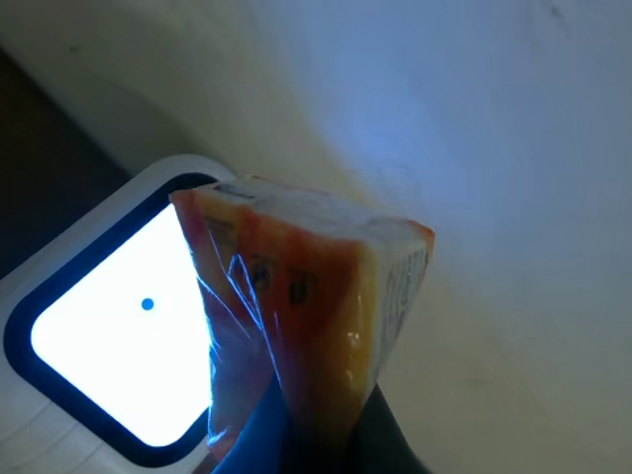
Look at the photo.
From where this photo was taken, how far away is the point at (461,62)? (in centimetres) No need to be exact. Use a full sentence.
The point at (461,62) lies at roughly 14 cm from the camera.
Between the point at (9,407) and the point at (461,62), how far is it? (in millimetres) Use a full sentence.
Measured in 3D, the distance from the point at (461,62) to the point at (9,407) is 175 mm.
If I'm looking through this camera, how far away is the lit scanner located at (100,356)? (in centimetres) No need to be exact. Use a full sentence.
From the viewpoint of this photo, the lit scanner located at (100,356) is 14 cm away.
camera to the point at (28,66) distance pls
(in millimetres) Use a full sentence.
The estimated depth of the point at (28,66) from the camera is 209 mm.
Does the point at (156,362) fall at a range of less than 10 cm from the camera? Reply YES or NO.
NO
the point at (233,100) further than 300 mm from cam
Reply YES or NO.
NO
